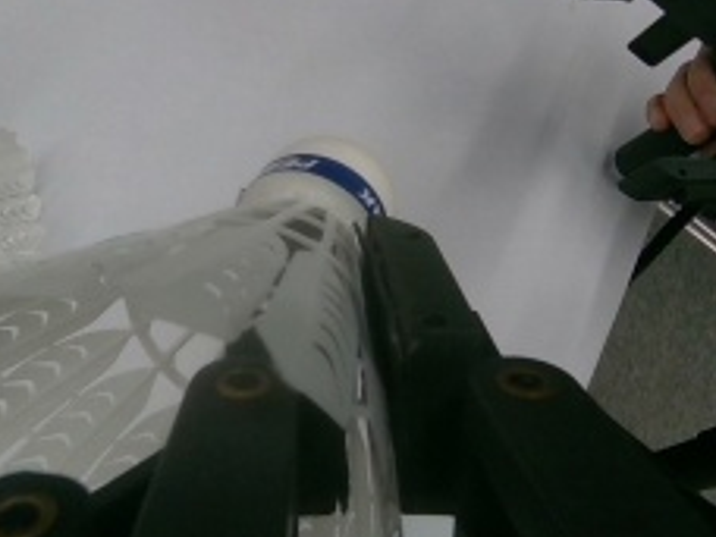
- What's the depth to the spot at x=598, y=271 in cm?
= 40.0
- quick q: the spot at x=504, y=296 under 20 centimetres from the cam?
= No.
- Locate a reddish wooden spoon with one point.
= Not in the image.
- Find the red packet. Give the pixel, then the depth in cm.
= No red packet visible.
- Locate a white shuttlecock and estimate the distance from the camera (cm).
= x=306, y=281, 9.9 centimetres
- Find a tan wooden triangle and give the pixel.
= Not in view.
